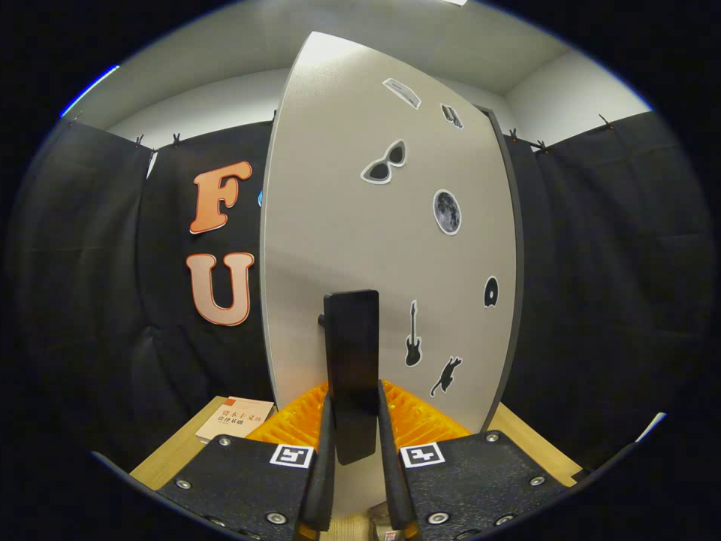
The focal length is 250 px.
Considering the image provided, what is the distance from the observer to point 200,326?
2.568 feet

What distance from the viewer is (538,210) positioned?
83.1 cm

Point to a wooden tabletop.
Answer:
[170,458]

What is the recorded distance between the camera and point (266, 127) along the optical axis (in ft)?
2.517

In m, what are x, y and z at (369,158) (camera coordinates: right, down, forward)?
(0.008, -0.099, 0.172)

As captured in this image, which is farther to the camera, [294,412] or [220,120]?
[220,120]

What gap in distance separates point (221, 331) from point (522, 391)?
131.4cm

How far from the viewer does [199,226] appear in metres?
0.769

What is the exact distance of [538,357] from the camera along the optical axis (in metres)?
0.812

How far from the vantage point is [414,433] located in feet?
0.282

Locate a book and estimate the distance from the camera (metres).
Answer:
(235, 418), 0.480 metres

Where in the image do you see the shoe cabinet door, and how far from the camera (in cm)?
(350, 225), 16.4 cm

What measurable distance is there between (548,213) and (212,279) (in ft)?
4.625

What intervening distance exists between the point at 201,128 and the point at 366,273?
122.8 cm

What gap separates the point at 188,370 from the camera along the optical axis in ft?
2.545

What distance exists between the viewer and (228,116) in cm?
78.2

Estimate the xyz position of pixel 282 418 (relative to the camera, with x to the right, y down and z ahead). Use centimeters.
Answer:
(-3.9, 8.4, 9.8)

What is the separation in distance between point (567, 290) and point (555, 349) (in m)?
0.298

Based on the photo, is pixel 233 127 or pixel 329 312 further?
pixel 233 127

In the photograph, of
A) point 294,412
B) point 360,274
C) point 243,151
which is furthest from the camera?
point 243,151

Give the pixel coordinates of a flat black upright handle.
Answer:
(351, 361)
